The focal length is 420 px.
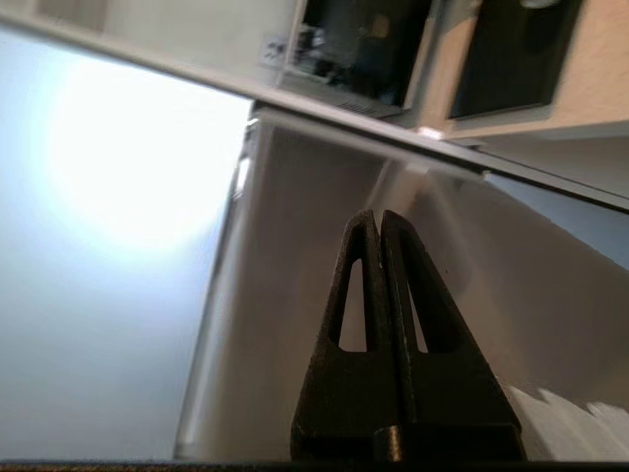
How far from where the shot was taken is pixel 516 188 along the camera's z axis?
77.6 centimetres

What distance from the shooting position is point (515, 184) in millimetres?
778

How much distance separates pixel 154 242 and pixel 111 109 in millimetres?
196

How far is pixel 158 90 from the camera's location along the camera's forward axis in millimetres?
613

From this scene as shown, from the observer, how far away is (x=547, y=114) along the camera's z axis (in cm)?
48.4

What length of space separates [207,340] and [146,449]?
19.8 centimetres

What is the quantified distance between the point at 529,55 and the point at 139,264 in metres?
0.620

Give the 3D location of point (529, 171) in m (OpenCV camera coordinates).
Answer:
(0.405, -0.122, 0.768)

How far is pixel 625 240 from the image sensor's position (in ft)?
2.635

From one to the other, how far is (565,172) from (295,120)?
54.5cm

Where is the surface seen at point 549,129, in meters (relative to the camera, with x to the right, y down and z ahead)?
(0.277, -0.126, 0.478)

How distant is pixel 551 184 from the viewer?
772 mm

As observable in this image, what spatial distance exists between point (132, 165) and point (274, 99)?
9.24 inches

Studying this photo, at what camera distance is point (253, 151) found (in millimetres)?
664

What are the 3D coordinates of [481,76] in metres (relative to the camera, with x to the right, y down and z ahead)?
(0.265, -0.254, 0.653)

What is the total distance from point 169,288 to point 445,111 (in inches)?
22.31

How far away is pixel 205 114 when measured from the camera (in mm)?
630

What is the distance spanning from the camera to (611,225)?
79.9cm
